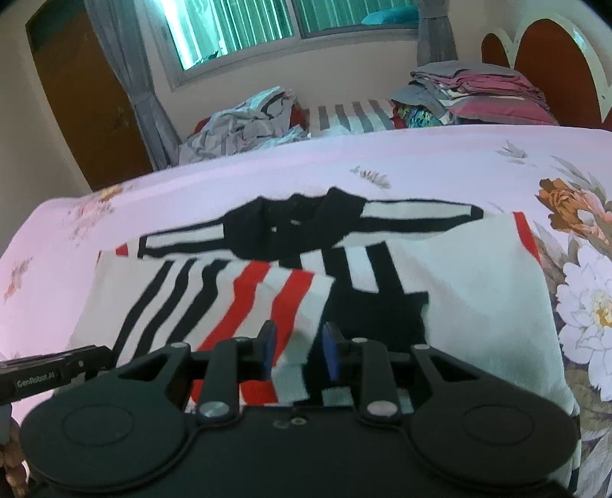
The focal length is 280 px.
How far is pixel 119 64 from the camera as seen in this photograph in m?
1.176

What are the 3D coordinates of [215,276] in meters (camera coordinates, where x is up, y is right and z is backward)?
(-0.013, -0.072, -0.233)

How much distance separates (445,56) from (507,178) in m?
1.573

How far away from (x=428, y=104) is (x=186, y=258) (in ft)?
3.160

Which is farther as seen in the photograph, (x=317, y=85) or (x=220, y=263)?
(x=317, y=85)

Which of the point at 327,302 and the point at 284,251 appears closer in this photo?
the point at 327,302

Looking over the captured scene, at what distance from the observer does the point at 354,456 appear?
43 millimetres

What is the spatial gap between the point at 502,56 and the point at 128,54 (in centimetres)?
217.1

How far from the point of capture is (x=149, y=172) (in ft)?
5.799

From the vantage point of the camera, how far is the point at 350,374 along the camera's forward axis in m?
0.087

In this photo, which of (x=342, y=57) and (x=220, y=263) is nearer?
(x=220, y=263)

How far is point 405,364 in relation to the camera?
0.083m

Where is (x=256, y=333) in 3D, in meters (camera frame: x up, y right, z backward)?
(-0.049, -0.030, -0.188)

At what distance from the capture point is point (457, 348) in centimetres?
15.2

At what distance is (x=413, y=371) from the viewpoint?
8.0cm

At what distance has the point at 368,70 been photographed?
4.525 ft

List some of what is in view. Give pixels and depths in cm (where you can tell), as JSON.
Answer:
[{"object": "wooden door", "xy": [79, 100]}, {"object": "striped cloth", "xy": [347, 115], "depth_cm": 132.2}, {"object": "window", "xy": [267, 27]}, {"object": "brown headboard", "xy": [550, 66]}]

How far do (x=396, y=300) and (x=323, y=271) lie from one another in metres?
0.063
